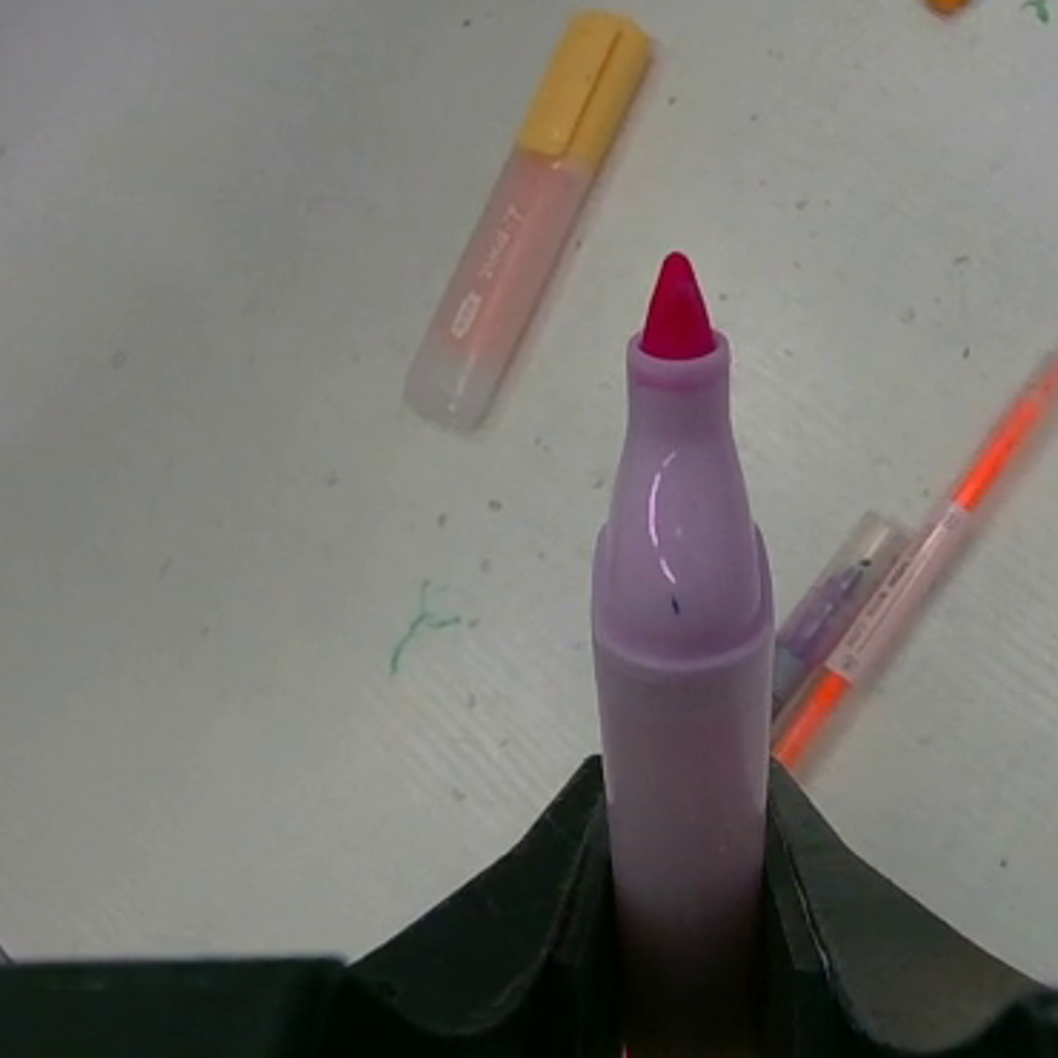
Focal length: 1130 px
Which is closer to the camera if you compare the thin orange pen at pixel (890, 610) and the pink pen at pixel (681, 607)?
The nearer one is the pink pen.

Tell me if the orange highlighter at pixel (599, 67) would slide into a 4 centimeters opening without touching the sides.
Yes

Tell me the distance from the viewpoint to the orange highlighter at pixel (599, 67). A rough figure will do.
About 29 centimeters.

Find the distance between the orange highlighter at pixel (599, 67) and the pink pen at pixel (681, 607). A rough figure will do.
Best guess: 25 centimeters.

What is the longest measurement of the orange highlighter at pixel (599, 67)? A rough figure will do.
Approximately 12 centimeters.

